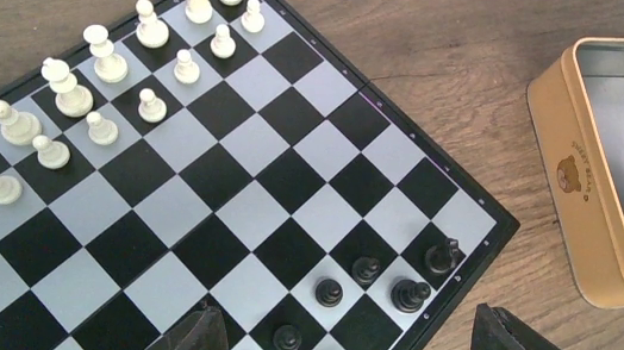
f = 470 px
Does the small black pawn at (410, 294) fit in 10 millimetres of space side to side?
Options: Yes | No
No

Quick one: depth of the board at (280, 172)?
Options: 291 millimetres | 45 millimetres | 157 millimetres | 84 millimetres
291 millimetres

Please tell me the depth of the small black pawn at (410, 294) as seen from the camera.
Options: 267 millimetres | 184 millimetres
267 millimetres

